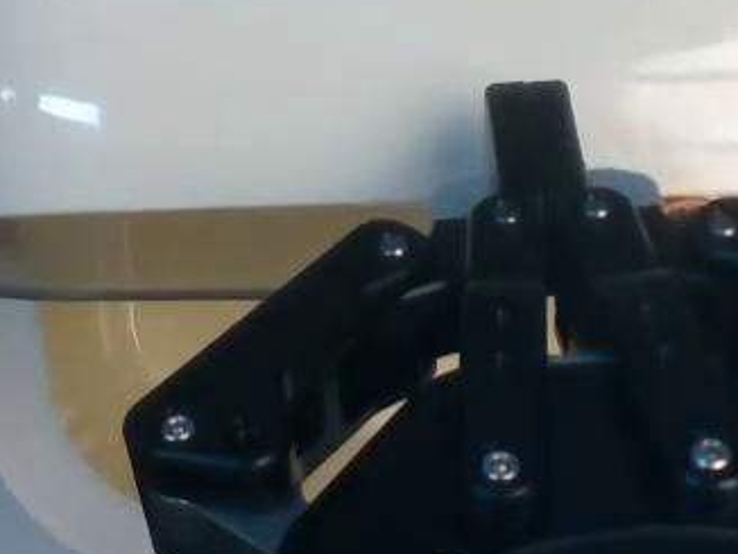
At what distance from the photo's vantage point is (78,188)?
0.279 m

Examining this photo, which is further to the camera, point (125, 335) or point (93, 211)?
point (125, 335)

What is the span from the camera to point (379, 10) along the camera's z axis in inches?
11.15

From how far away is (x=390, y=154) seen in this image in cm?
28.1

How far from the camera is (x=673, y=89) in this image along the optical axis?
10.98 inches

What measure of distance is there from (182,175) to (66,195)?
2.4cm

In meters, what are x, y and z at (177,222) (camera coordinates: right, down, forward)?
(-0.040, -0.011, 0.284)

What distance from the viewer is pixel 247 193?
0.283 m

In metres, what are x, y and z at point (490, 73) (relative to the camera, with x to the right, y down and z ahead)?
(0.024, -0.041, 0.280)

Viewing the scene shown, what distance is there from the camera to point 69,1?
280 millimetres

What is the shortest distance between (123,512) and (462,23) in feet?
0.669

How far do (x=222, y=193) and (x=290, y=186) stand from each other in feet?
0.046

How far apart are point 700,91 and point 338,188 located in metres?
0.074

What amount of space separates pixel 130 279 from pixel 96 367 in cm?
22.2

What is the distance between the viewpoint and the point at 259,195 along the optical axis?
0.929 ft

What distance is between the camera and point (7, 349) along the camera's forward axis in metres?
0.413

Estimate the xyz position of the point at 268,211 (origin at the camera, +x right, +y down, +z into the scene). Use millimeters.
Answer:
(-21, -14, 285)

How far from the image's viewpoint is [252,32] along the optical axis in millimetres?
284

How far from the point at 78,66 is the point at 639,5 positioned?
113mm

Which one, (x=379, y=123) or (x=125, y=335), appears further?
(x=125, y=335)
